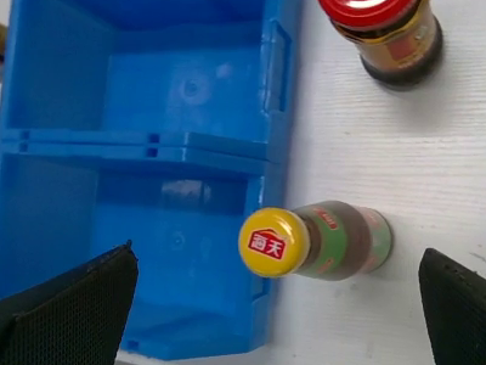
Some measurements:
The left-right offset of the blue bin @ (66, 202) with respect to the end effector is 22.5 cm to the left.
The blue bin @ (66, 202) lies ahead of the gripper tips, along the gripper axis, by 21.6 cm.
